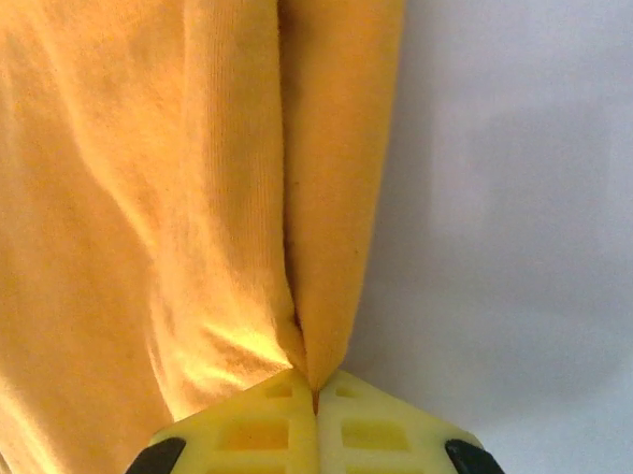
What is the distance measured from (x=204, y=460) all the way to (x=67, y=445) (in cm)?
14.0

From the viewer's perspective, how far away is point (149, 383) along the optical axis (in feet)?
0.449

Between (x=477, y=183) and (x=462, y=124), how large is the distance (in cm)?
1.4

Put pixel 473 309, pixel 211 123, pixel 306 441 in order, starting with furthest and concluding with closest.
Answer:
pixel 473 309 > pixel 211 123 > pixel 306 441

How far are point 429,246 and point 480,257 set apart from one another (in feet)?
0.041

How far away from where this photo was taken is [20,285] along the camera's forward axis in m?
0.155

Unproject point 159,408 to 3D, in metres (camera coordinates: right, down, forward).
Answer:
(-0.052, 0.057, 0.139)

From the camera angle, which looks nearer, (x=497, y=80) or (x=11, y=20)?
(x=497, y=80)

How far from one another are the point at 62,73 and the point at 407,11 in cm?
9.4

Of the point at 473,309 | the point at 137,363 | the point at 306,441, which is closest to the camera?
the point at 306,441

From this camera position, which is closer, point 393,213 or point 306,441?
point 306,441

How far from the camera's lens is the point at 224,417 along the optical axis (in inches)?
2.75

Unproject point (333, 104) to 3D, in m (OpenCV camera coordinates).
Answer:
(0.003, -0.027, 0.086)

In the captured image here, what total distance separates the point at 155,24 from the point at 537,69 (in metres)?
0.088

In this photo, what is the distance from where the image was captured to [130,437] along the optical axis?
0.486 ft

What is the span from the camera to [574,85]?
0.089 meters

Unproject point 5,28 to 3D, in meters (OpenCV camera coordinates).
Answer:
(-0.093, -0.063, 0.125)

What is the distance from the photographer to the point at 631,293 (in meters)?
0.091

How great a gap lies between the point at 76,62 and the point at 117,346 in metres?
0.089

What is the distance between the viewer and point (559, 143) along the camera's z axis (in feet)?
0.301

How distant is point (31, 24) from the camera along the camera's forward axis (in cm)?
11.8

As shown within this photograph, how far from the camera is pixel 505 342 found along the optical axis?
0.103 metres
